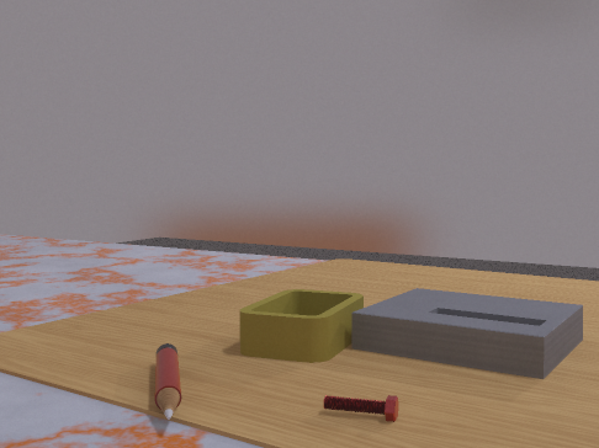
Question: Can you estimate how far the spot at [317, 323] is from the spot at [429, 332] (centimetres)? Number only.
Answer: 6.2

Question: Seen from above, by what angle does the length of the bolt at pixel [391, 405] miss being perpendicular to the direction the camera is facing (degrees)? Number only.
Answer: 19

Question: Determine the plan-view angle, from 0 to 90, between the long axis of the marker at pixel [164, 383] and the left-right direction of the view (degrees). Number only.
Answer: 79

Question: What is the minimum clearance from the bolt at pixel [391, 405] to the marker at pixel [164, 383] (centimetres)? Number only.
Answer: 6.3

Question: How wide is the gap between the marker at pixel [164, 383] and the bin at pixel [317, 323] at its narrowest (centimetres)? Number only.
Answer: 3.7

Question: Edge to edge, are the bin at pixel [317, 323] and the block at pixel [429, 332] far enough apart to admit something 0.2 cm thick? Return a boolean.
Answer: True

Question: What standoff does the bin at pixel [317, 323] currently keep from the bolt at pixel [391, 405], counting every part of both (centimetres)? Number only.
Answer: 7.3

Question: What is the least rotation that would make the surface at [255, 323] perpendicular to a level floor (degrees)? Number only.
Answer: 0

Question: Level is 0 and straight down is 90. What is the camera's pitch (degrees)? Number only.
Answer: 5

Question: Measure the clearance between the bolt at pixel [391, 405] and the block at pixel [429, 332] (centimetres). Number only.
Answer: 8.2

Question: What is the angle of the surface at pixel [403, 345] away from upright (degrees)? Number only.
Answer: 0

